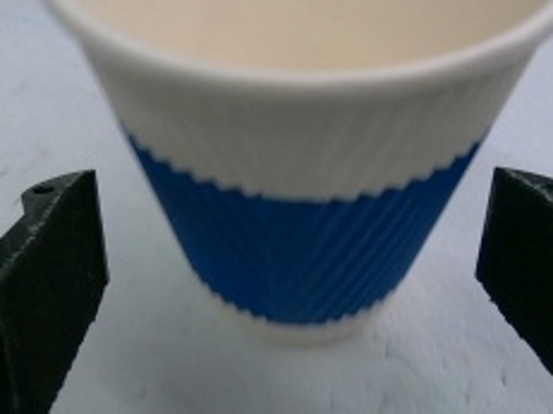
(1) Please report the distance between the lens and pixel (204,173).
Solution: approx. 0.074 m
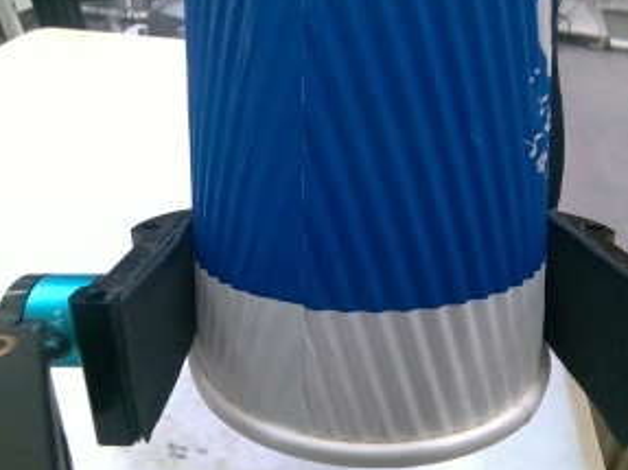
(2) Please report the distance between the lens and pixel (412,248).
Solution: approx. 0.068 m
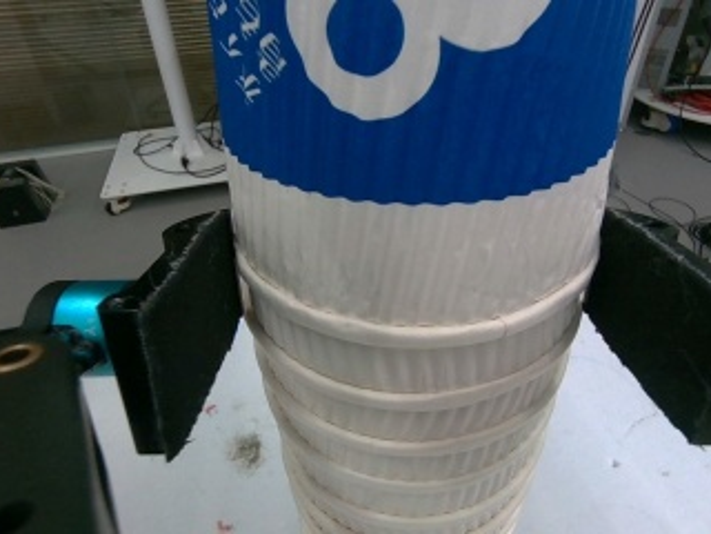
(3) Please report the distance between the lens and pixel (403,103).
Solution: approx. 0.062 m
